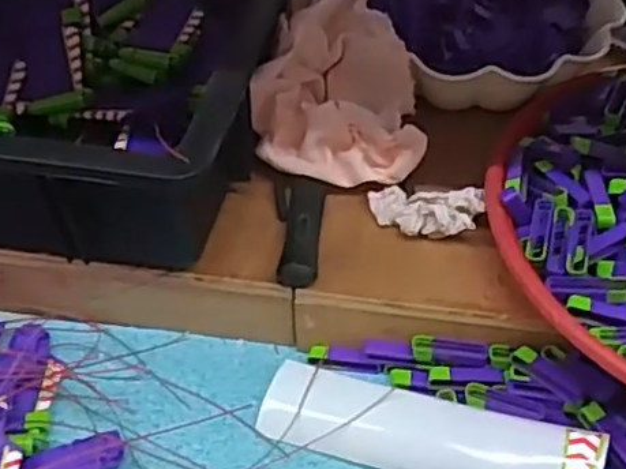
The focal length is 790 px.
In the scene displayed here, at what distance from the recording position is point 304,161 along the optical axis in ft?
1.667

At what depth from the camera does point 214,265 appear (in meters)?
0.478

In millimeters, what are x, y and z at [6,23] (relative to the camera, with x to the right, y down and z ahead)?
(-212, -146, 585)

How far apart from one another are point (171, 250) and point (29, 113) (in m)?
0.165

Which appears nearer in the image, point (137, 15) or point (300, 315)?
point (300, 315)

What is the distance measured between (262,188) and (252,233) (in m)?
0.041

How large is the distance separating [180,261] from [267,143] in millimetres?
98

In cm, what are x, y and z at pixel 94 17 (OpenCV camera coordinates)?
(-15.2, -15.2, 58.4)

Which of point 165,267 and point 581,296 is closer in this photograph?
point 581,296

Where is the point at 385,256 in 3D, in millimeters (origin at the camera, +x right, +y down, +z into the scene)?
(45, 14, 481)

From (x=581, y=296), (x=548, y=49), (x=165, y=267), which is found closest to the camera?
(x=581, y=296)

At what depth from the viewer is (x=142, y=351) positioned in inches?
19.90

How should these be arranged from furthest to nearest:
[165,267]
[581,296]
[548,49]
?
[548,49] → [165,267] → [581,296]

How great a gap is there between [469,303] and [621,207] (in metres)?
0.107

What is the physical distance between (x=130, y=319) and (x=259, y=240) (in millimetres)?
101

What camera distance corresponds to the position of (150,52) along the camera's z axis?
561 millimetres

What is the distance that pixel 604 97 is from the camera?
523mm

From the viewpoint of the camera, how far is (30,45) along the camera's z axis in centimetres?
56.5

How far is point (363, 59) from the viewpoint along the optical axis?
545 millimetres

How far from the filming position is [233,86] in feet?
1.448

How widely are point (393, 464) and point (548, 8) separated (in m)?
0.359

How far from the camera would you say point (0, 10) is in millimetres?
601
